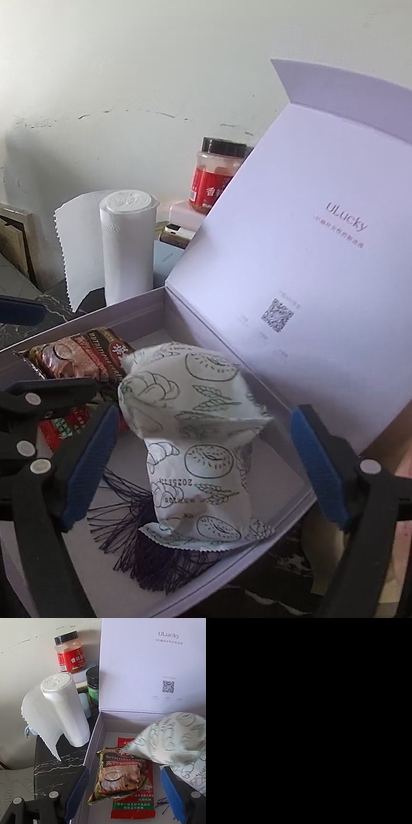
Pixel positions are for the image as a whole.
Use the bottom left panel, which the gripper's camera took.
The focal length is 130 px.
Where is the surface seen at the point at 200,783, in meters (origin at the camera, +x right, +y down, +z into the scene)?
(0.127, 0.082, 0.128)

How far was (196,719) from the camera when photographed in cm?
12.8

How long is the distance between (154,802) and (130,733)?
135 millimetres

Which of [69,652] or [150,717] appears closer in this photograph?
[150,717]

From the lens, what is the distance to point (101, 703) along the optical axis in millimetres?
231

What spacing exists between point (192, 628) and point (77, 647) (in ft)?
0.854

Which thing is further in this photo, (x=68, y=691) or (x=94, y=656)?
(x=94, y=656)

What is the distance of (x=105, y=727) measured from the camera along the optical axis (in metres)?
0.253

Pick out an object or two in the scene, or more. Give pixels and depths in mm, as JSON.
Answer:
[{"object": "box lid", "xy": [162, 655], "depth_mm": 182}, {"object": "green jar", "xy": [92, 686], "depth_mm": 297}, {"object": "red snack packet", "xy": [136, 806], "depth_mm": 147}, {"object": "open white ULucky box", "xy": [92, 756], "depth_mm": 195}, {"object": "brown cereal packet", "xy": [120, 775], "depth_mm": 138}, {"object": "red-labelled spice jar", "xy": [70, 653], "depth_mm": 299}]

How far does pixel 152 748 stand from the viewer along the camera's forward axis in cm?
14.2

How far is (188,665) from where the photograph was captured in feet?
0.566

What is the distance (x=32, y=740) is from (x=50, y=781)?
0.409 meters

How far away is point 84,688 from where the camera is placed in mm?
360

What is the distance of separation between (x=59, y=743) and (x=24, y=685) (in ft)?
0.861

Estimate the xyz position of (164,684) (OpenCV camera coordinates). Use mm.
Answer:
(95, -60, 193)

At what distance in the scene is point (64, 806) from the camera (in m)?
0.065

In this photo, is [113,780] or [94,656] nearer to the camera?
[113,780]

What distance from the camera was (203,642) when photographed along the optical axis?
15.2cm
